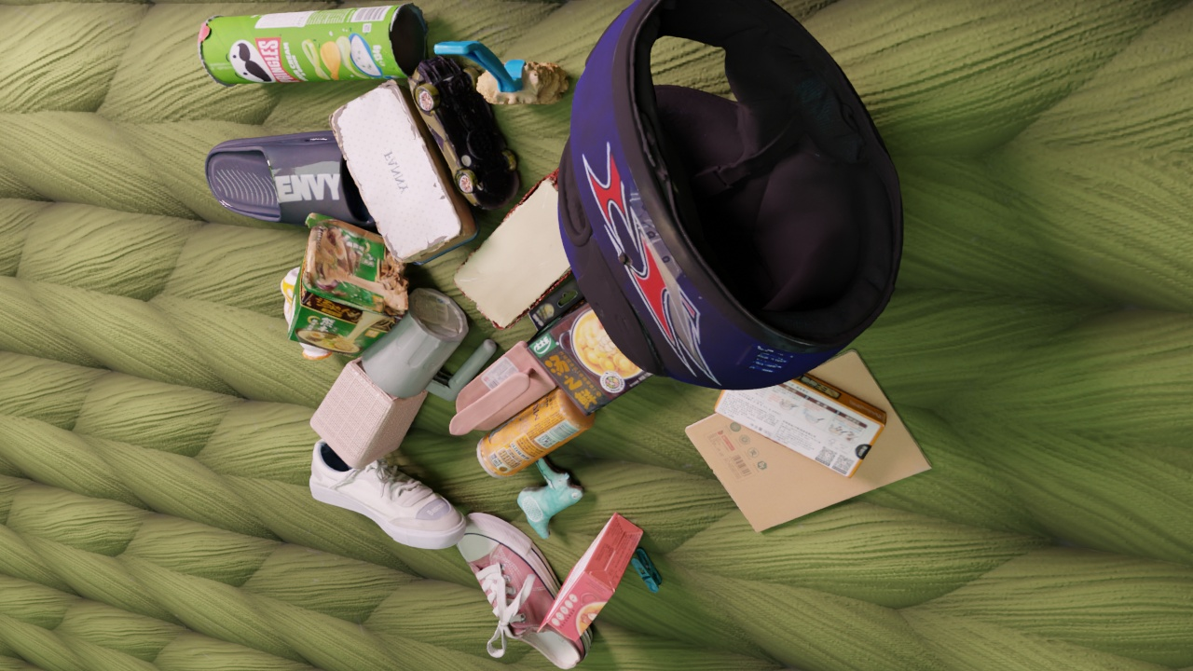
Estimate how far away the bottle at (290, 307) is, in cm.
101.8
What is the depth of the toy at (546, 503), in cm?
102.9
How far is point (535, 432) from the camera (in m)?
0.947
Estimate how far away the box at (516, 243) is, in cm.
86.5
